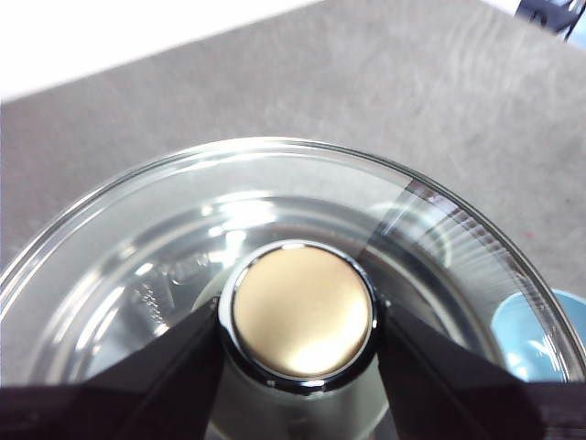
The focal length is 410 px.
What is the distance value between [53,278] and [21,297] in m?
0.01

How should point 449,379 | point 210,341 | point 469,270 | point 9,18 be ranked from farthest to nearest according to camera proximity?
1. point 9,18
2. point 469,270
3. point 210,341
4. point 449,379

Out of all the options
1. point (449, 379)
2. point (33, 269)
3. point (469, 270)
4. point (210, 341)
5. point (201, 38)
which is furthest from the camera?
point (201, 38)

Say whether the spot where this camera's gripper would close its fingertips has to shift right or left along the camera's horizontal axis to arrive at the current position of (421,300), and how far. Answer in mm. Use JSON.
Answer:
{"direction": "right", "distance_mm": 53}

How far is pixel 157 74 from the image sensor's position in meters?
0.58

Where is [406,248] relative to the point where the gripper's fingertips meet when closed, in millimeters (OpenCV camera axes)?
(48, -14, 56)

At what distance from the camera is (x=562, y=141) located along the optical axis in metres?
0.56

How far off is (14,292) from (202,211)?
7.7cm

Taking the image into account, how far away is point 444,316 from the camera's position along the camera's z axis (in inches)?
6.94

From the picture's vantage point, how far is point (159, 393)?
3.09 inches

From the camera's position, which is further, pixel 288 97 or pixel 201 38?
pixel 201 38

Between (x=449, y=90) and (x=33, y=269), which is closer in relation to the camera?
(x=33, y=269)

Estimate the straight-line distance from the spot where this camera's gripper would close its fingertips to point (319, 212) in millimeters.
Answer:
73

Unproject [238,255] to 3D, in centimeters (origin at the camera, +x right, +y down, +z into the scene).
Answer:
(-2.8, 1.6, 18.7)

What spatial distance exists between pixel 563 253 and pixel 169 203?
0.42 meters

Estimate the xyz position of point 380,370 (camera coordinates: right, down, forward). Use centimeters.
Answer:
(2.2, 4.1, 11.4)

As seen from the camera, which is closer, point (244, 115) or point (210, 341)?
point (210, 341)

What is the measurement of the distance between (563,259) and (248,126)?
387mm

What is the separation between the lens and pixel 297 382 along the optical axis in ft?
0.31

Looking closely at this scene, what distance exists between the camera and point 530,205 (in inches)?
18.94

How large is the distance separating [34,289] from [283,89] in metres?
0.48

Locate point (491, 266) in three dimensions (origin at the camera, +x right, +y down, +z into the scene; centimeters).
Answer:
(8.0, 1.9, 17.5)

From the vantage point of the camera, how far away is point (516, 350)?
16.5 cm

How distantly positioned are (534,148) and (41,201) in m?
0.59

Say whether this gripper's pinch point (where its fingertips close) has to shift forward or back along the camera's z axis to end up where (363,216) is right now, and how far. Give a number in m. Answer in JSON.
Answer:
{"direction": "forward", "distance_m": 0.063}

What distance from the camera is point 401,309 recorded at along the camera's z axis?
11.5 cm

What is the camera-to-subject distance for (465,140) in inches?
21.47
